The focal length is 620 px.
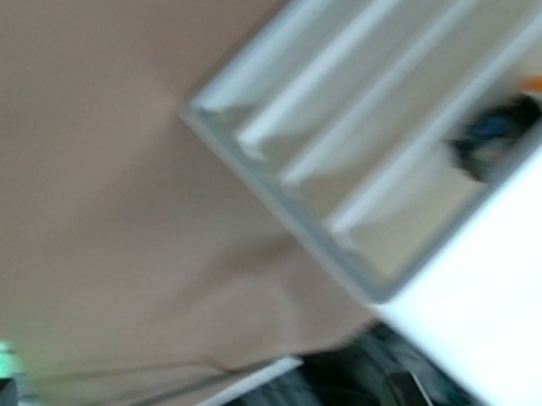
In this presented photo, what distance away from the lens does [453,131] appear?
1.361 feet

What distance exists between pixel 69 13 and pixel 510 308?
1.271 feet

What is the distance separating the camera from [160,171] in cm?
58.7

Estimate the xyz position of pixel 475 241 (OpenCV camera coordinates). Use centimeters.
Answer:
(11.9, 2.2, 36.8)

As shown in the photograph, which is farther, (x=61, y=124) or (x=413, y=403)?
(x=61, y=124)

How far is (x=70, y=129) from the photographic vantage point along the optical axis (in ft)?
1.699

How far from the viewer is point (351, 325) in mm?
895

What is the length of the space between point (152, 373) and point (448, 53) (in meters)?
0.506

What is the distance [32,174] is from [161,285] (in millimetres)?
206

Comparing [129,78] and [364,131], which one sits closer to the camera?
[364,131]

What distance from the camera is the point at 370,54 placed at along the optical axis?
499 millimetres

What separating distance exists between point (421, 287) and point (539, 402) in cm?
25.8

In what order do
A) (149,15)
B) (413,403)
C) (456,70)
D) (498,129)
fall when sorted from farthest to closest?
(149,15) → (456,70) → (498,129) → (413,403)

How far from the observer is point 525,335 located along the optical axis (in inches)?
18.27

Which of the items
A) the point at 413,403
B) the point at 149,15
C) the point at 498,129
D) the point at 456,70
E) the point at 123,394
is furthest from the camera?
the point at 123,394

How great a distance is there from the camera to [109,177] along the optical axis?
0.564 meters

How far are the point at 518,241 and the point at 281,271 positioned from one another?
395mm

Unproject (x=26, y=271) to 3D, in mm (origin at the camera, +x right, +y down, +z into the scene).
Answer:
(-230, 64, 576)

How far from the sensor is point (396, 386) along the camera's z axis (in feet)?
0.479

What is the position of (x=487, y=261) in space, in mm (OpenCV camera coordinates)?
(131, 35, 386)

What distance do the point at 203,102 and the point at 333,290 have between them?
0.375 metres

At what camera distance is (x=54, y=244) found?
1.884ft

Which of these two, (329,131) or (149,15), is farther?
(149,15)
